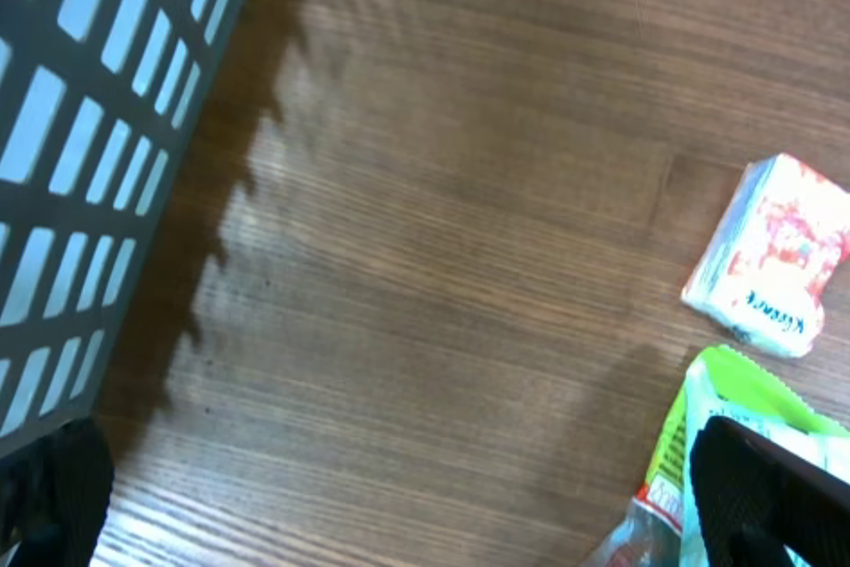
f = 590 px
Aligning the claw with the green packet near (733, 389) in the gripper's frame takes 14.5 centimetres right and 9.8 centimetres down.
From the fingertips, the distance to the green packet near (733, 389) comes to 21.9 centimetres.
